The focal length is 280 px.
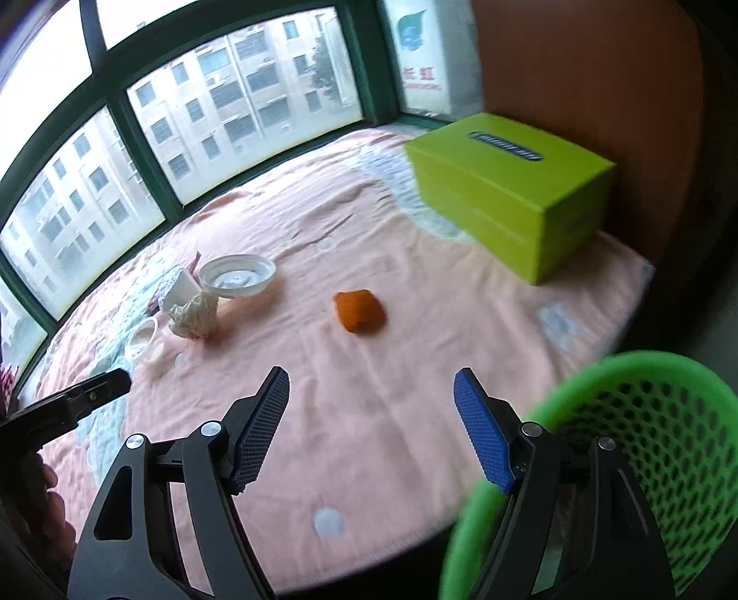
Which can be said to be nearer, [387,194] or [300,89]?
[387,194]

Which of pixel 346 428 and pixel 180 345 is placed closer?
pixel 346 428

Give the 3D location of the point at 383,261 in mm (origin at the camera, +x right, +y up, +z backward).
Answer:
(13, 40, -303)

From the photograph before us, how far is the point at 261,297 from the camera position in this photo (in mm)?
313

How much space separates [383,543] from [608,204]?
0.38m

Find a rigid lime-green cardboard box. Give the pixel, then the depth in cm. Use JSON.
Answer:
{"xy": [507, 184], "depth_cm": 20.3}

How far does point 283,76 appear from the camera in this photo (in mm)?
531

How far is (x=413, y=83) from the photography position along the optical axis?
2.535 ft

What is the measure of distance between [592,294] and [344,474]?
0.26 metres

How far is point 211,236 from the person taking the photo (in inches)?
18.29

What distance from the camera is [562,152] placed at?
0.21 metres

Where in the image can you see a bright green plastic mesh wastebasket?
[646,443]

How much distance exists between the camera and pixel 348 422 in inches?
7.72

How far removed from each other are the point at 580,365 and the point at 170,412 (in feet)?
1.28

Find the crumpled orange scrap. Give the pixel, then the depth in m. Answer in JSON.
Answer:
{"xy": [359, 311], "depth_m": 0.244}

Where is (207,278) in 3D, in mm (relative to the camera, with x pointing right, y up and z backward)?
(-191, 24, -292)

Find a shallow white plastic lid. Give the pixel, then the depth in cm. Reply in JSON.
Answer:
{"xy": [237, 275], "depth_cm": 32.0}

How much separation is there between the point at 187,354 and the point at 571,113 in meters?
0.53

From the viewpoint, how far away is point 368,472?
16.8 centimetres

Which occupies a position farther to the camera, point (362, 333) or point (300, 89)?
point (300, 89)

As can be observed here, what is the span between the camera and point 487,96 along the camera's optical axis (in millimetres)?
297

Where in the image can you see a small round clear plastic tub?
(140,344)
